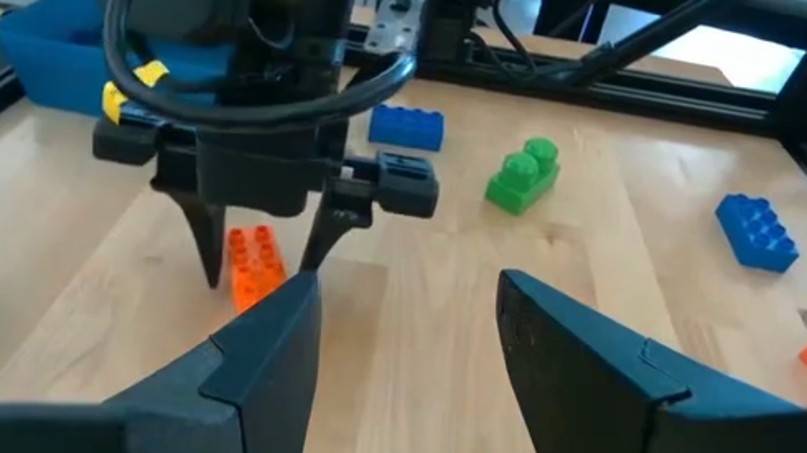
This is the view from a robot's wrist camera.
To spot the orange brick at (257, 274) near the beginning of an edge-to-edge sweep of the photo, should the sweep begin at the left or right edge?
Left.
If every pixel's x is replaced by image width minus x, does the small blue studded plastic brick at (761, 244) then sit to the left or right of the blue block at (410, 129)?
Left.
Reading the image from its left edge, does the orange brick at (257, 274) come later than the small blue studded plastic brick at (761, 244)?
No.
